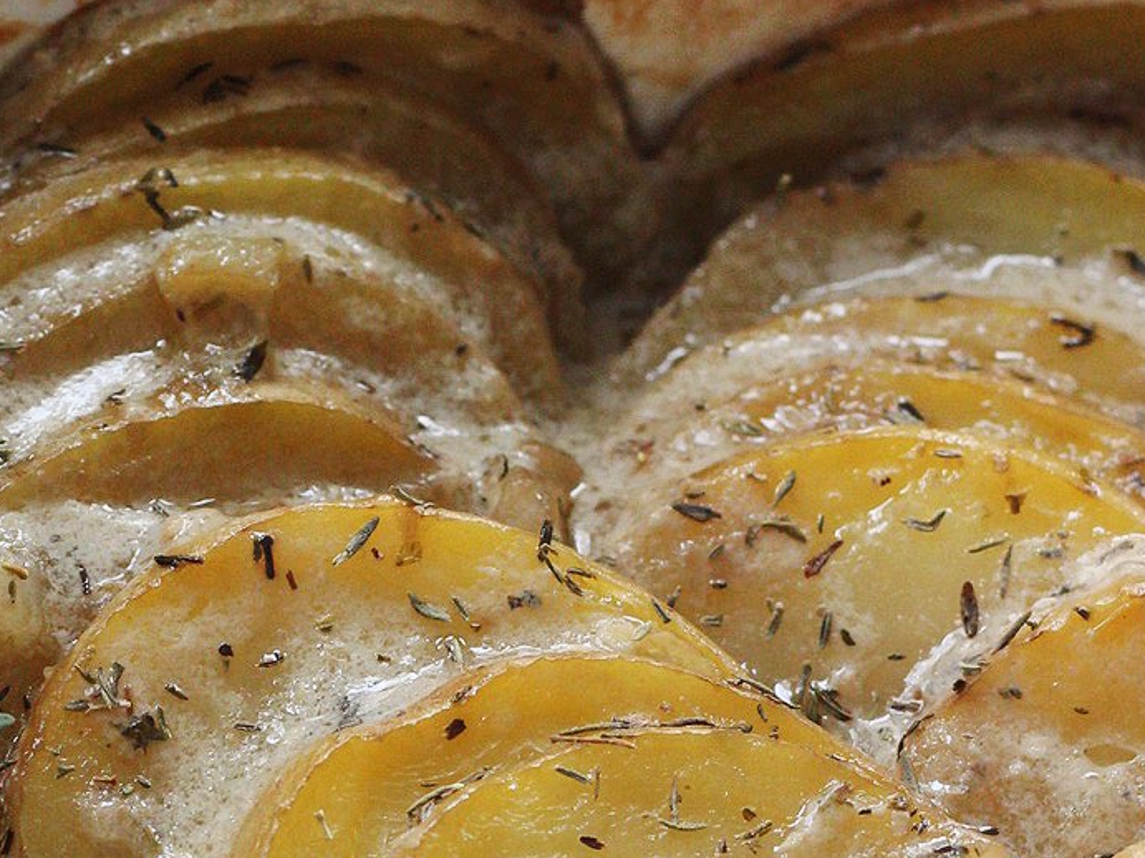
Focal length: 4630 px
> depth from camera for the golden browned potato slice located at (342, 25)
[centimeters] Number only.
46.5
